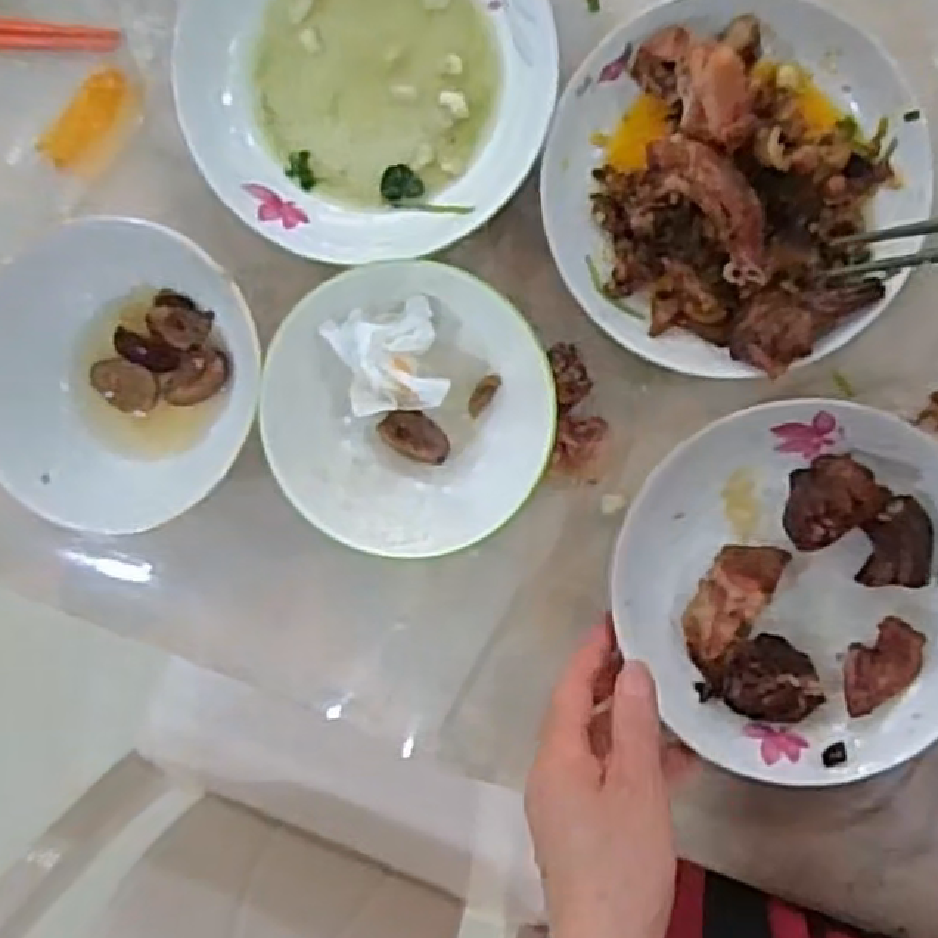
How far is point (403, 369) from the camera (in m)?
0.45
